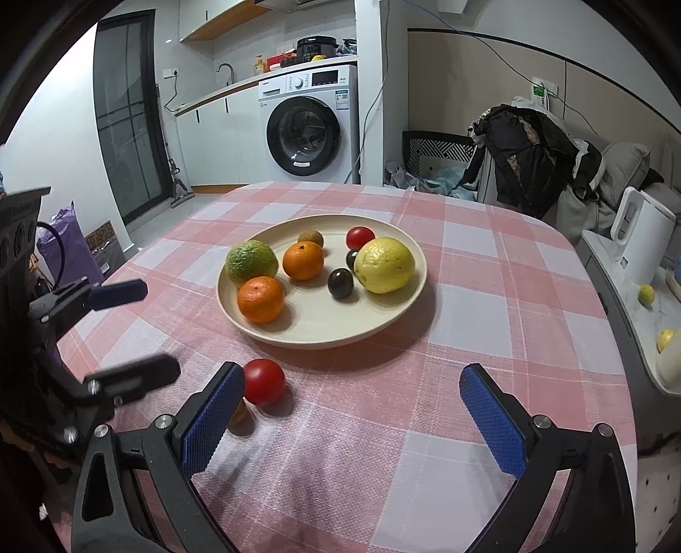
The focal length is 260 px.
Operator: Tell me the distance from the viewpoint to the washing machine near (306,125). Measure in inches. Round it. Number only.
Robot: 52
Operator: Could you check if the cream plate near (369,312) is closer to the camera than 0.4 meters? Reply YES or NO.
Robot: YES
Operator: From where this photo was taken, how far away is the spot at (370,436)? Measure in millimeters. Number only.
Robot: 142
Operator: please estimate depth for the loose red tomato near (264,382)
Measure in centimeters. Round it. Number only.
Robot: 15
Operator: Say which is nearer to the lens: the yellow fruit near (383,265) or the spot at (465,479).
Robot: spot at (465,479)
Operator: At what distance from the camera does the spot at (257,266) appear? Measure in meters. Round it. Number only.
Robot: 0.21
